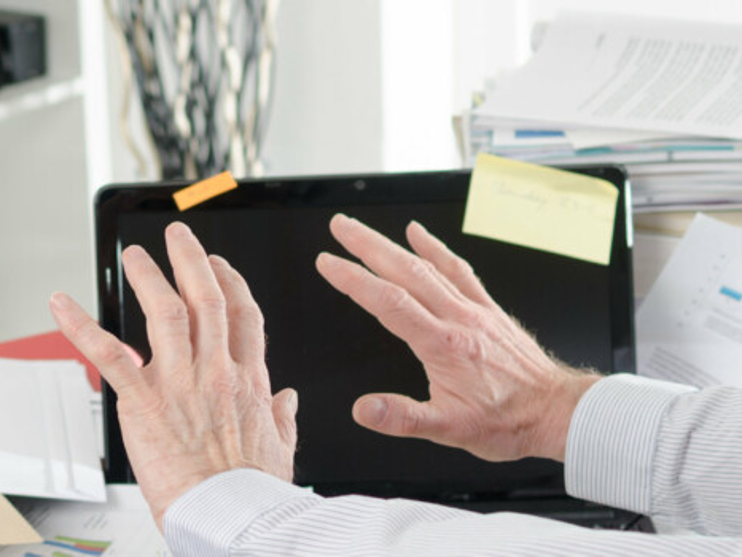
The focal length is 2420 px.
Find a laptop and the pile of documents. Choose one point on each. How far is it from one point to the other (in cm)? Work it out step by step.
Laptop: at (357, 338), depth ~ 169.8 cm
Pile of documents: at (714, 109), depth ~ 187.3 cm
Offset in the image plane ~ 34.3 cm
Depth offset = 187.3 - 169.8 = 17.5 cm
Total distance = sqrt(offset in the image plane**2 + depth offset**2) = sqrt(34.3**2 + 17.5**2) = 38.5 cm
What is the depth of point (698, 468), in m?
1.538
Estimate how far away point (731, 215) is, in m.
1.878
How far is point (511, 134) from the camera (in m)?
1.903
